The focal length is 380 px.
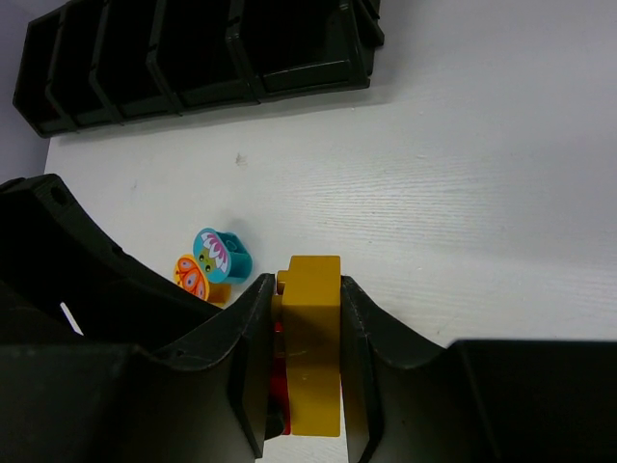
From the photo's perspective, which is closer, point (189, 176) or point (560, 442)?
point (560, 442)

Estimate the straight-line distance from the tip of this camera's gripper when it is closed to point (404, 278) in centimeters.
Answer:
17.6

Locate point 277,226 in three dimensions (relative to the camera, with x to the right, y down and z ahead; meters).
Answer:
(-0.028, -0.004, 0.382)

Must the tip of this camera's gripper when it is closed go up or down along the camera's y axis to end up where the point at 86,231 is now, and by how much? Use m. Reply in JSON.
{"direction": "up", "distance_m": 0.020}

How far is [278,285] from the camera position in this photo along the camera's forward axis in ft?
0.44

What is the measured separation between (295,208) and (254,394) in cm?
28.3

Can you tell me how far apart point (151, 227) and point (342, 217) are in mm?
274

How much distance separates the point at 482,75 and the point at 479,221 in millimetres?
118

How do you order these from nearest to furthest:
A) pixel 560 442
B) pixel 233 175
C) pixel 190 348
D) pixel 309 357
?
pixel 560 442, pixel 190 348, pixel 309 357, pixel 233 175

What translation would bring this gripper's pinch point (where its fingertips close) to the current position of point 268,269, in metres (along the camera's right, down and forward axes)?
(-0.037, 0.019, 0.230)

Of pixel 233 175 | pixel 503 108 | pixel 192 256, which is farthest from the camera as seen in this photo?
pixel 233 175

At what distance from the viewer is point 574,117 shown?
0.26 m

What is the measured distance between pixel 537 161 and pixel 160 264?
0.41 metres

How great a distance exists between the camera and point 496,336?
0.867 feet

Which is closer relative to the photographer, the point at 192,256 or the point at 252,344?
the point at 252,344

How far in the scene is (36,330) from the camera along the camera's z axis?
101 mm

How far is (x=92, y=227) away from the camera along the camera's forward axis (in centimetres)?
15.3

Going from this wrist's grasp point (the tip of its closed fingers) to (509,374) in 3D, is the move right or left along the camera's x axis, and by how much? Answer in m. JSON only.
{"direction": "right", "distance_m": 0.017}

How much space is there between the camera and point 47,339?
10.1 centimetres

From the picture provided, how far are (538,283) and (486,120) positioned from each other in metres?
0.13

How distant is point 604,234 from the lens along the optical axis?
241 mm

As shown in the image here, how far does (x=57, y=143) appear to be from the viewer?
0.67 m

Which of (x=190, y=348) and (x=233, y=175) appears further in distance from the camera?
(x=233, y=175)

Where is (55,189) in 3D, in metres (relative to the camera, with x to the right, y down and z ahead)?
(-0.096, -0.016, 0.145)

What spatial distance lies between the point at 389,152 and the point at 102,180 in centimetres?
45.0

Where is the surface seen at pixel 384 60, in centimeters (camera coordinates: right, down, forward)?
(7.3, -15.6, 34.7)

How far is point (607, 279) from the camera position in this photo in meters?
0.24
